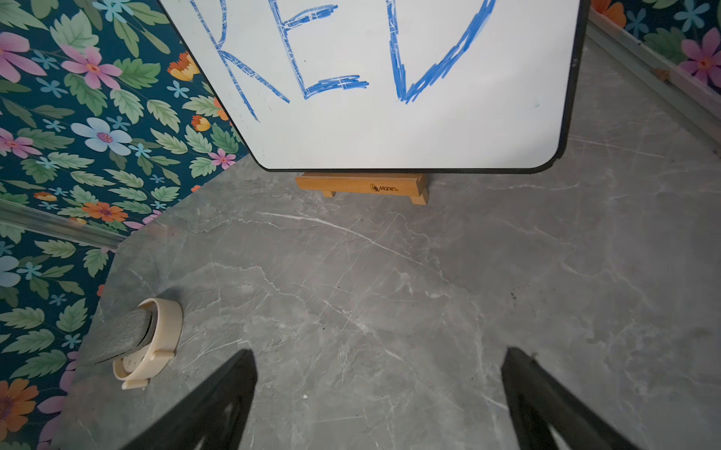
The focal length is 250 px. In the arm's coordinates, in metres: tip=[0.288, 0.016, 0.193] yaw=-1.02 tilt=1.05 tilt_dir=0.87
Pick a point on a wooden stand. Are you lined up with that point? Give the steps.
Wooden stand: pixel (364, 183)
Going straight down, the gripper lands at: (468, 366)
Error right in the image ≈ -0.080 m
Error up in the image ≈ 0.184 m
Image right, in the arm's axes = (cos(yaw), sin(yaw)) = (cos(-1.02), sin(-1.02)) = (0.523, -0.852)
Image up, in the arm's axes = (-sin(yaw), cos(yaw)) = (0.852, 0.523)
Move = error right × image right + error up × image up = -0.080 × (0.523, -0.852) + 0.184 × (0.852, 0.523) = (0.115, 0.164) m
New position = tip + move = (0.288, 0.016) + (0.115, 0.164) = (0.403, 0.180) m
Distance to move = √(0.115² + 0.164²) = 0.200 m
Lined up (within 0.02 m)? 0.200 ≥ 0.02, so no
